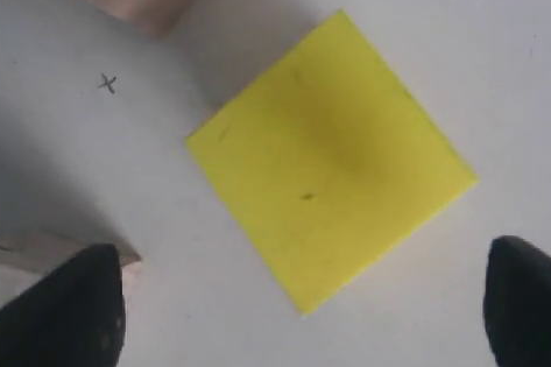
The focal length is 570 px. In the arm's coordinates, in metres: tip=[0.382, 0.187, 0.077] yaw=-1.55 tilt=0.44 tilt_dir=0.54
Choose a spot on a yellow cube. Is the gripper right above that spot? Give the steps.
Yellow cube: at (329, 163)
Going straight down, the gripper lands at: (333, 250)
Gap right in the picture ≈ -0.002 m
Gap up in the picture ≈ 0.024 m
Picture right, in the arm's axes = (cos(yaw), sin(yaw)) = (cos(-1.55), sin(-1.55)) = (0.021, -1.000)
Picture up, in the arm's axes = (-sin(yaw), cos(yaw)) = (1.000, 0.021)
Move = gap right × picture right + gap up × picture up = -0.002 × (0.021, -1.000) + 0.024 × (1.000, 0.021) = (0.024, 0.003) m
New position = tip + move = (0.382, 0.187) + (0.024, 0.003) = (0.406, 0.190) m
Length of the move = √(0.024² + 0.003²) = 0.024 m
Lined up (within 0.02 m)? 0.024 ≥ 0.02, so no
